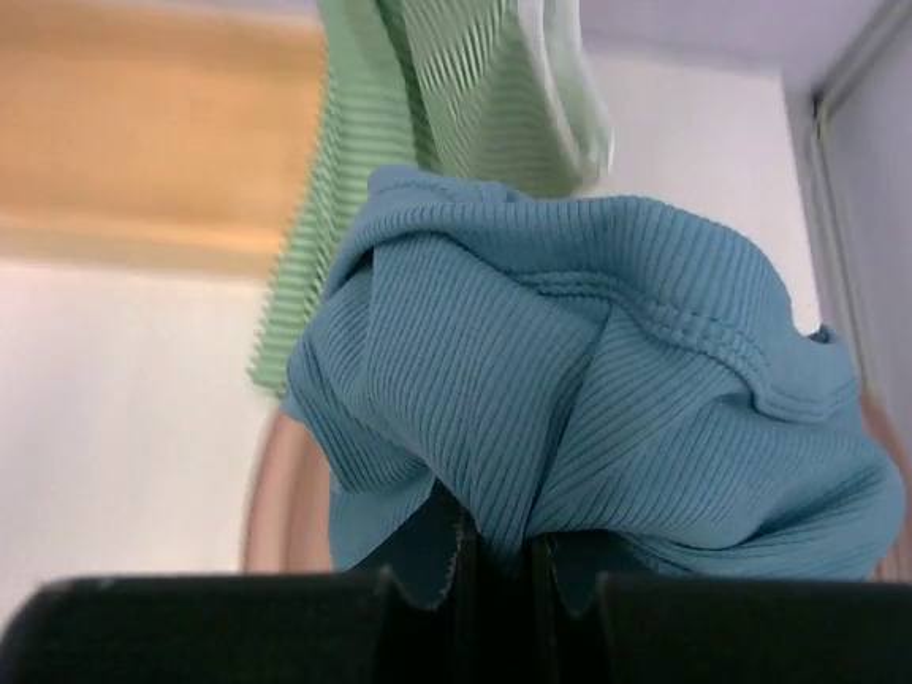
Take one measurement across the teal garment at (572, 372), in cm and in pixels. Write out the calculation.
Real size ≈ 11.7 cm
Endpoints: (288, 366), (856, 378)
Size in pixels = √((856 − 288)² + (378 − 366)²) = 568 px
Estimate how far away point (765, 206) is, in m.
0.622
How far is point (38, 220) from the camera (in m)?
0.453
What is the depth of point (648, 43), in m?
0.663
